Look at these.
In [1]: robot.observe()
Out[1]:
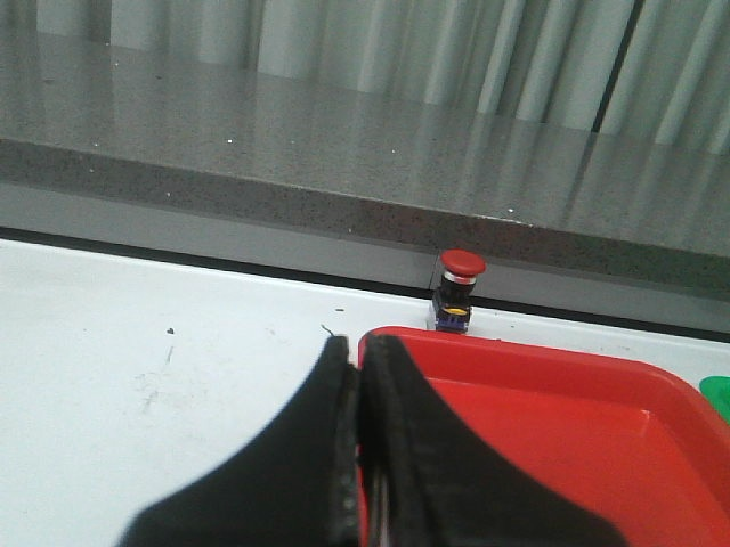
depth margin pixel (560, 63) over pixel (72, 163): 62.0 cm.
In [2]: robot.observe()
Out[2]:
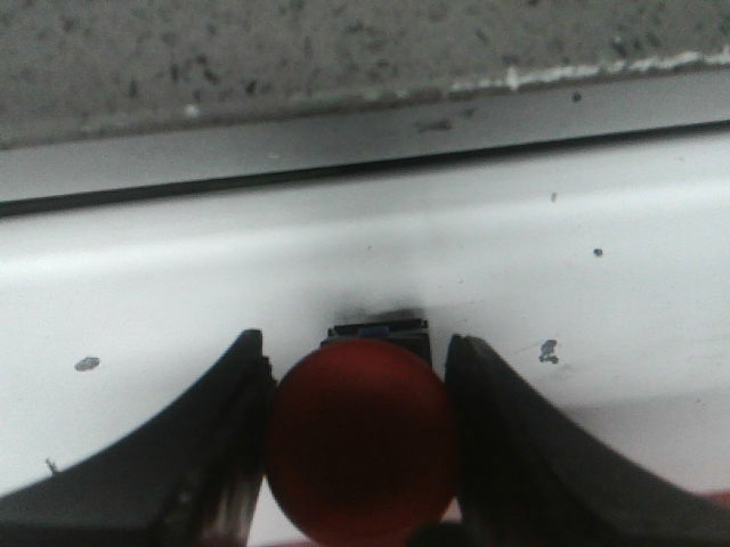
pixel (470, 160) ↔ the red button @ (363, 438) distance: 11.3 cm.
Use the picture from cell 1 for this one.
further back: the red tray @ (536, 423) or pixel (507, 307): Pixel (507, 307).
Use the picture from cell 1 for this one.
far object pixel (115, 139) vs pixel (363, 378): Pixel (115, 139).
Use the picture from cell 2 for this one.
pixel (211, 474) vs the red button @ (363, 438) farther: The red button @ (363, 438).
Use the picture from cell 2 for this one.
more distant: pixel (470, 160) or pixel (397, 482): Pixel (470, 160).
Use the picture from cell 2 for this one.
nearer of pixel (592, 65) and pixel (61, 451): Pixel (592, 65).
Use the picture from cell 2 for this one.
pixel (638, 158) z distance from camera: 18.6 cm.
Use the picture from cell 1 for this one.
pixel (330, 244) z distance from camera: 53.8 cm.
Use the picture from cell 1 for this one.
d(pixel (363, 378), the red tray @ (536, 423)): 33.5 cm.
